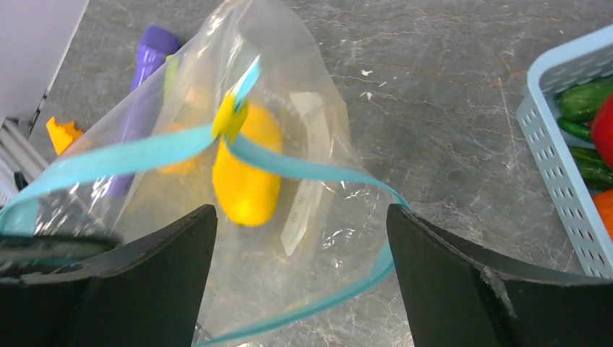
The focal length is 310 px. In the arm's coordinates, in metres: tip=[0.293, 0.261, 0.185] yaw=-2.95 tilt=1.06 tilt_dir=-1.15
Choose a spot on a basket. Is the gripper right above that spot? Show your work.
Basket: pixel (577, 61)
Spot straight below the gripper: (369, 211)
Offset right in the image: about 0.147 m
Offset up in the image: about 0.093 m
Image right, in the arm's axes = (cos(yaw), sin(yaw)) = (cos(-2.95), sin(-2.95)) = (-0.982, -0.190)
Image up, in the arm's axes = (-sin(yaw), cos(yaw)) = (0.190, -0.982)
Move = offset right * image right + offset up * image up = 0.147 * (-0.982, -0.190) + 0.093 * (0.190, -0.982) = (-0.127, -0.119) m
Goal = tip + move = (0.293, 0.261) + (-0.127, -0.119) = (0.166, 0.142) m
Distance to move = sqrt((-0.127)^2 + (-0.119)^2) = 0.174 m
Lined up (within 0.02 m)? 0.174 >= 0.02, so no
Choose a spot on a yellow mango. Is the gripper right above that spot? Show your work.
Yellow mango: pixel (246, 187)
Spot straight below the gripper: (369, 211)
Offset right in the image: about -0.089 m
Offset up in the image: about 0.020 m
Image right, in the arm's axes = (cos(yaw), sin(yaw)) = (cos(-2.95), sin(-2.95)) = (-0.982, -0.190)
Image up, in the arm's axes = (-sin(yaw), cos(yaw)) = (0.190, -0.982)
Move = offset right * image right + offset up * image up = -0.089 * (-0.982, -0.190) + 0.020 * (0.190, -0.982) = (0.091, -0.003) m
Goal = tip + move = (0.293, 0.261) + (0.091, -0.003) = (0.384, 0.258) m
Distance to move = sqrt(0.091^2 + (-0.003)^2) = 0.091 m
Lined up (within 0.02 m)? 0.091 >= 0.02, so no
